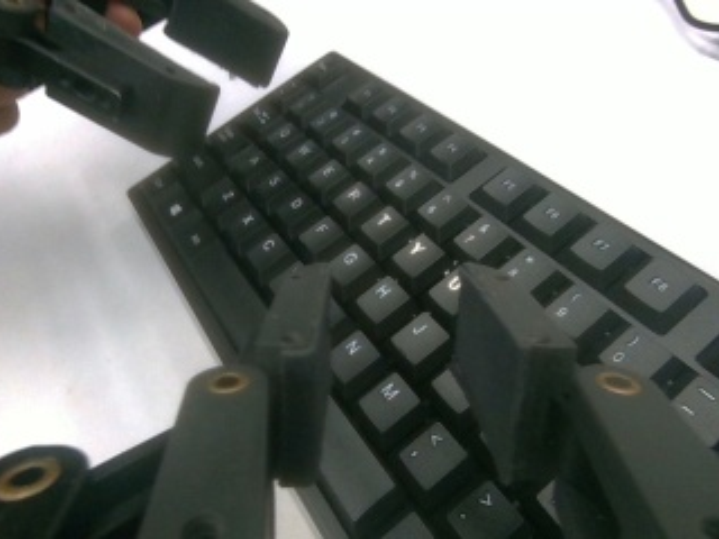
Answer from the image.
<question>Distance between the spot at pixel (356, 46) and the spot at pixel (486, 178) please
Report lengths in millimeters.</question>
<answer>Somewhere around 154 mm.</answer>
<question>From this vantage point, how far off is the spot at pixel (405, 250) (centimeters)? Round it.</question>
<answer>That's 17 cm.</answer>
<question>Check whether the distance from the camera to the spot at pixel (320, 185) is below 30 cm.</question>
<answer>yep</answer>
